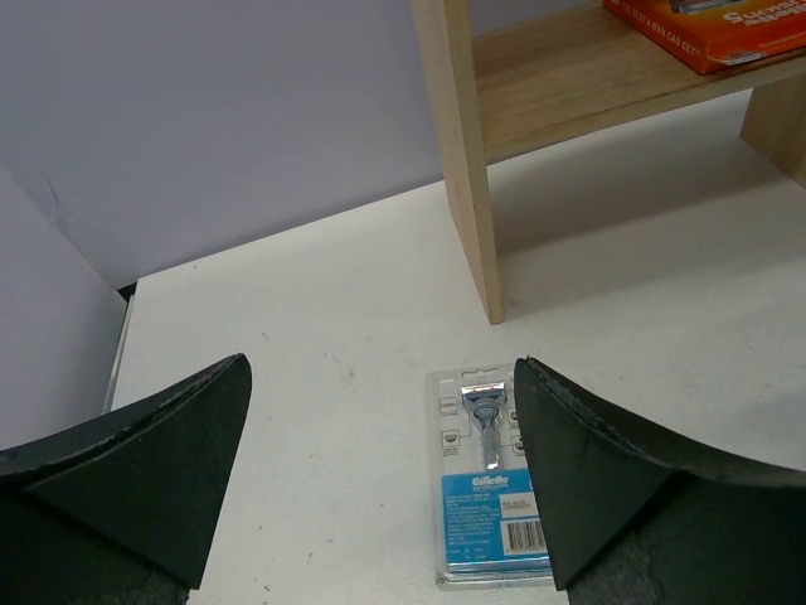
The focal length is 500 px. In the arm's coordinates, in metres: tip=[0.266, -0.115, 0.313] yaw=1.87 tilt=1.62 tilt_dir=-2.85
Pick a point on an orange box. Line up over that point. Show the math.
Orange box: pixel (712, 34)
Where the gripper would land: (480, 599)
Gap right in the picture: about 0.219 m
Gap up in the picture: about 0.301 m
Picture right, in the arm's axes = (cos(yaw), sin(yaw)) = (cos(1.87), sin(1.87)) = (-0.295, 0.956)
Picture up, in the arm's axes = (-sin(yaw), cos(yaw)) = (-0.956, -0.295)
Move = gap right * picture right + gap up * picture up = 0.219 * (-0.295, 0.956) + 0.301 * (-0.956, -0.295) = (-0.352, 0.121) m
New position = tip + move = (0.266, -0.115) + (-0.352, 0.121) = (-0.086, 0.006) m
Length of the move = sqrt((-0.352)^2 + 0.121^2) = 0.372 m
Lined up to begin with (within 0.02 m)? 0.372 >= 0.02, so no
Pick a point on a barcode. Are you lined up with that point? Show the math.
Barcode: pixel (524, 538)
Where the gripper would land: (480, 599)
Gap right in the picture: about 0.038 m
Gap up in the picture: about 0.034 m
Picture right, in the arm's axes = (cos(yaw), sin(yaw)) = (cos(1.87), sin(1.87)) = (-0.295, 0.956)
Picture up, in the arm's axes = (-sin(yaw), cos(yaw)) = (-0.956, -0.295)
Move = gap right * picture right + gap up * picture up = 0.038 * (-0.295, 0.956) + 0.034 * (-0.956, -0.295) = (-0.044, 0.026) m
New position = tip + move = (0.266, -0.115) + (-0.044, 0.026) = (0.222, -0.089) m
Length of the move = sqrt((-0.044)^2 + 0.026^2) = 0.051 m
Lined up (within 0.02 m)? 0.051 >= 0.02, so no
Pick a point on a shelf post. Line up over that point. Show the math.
Shelf post: pixel (443, 19)
Where the gripper would land: (480, 599)
Gap right in the picture: about 0.032 m (measured parallel to the ground, though from here the point appears left of the landing spot)
Gap up in the picture: about 0.255 m
Picture right, in the arm's axes = (cos(yaw), sin(yaw)) = (cos(1.87), sin(1.87)) = (-0.295, 0.956)
Picture up, in the arm's axes = (-sin(yaw), cos(yaw)) = (-0.956, -0.295)
Move = gap right * picture right + gap up * picture up = 0.032 * (-0.295, 0.956) + 0.255 * (-0.956, -0.295) = (-0.253, -0.045) m
New position = tip + move = (0.266, -0.115) + (-0.253, -0.045) = (0.013, -0.160) m
Length of the move = sqrt((-0.253)^2 + (-0.045)^2) = 0.257 m
Lined up to begin with (within 0.02 m)? 0.257 >= 0.02, so no
